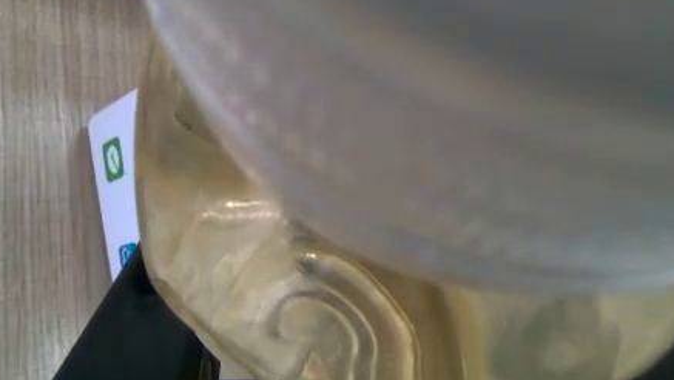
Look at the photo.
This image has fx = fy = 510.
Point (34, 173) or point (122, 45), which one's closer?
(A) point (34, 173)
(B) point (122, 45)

A

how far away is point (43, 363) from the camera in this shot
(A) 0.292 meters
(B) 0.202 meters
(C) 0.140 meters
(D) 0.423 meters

B

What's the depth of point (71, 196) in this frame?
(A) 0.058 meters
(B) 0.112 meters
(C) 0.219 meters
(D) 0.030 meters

C

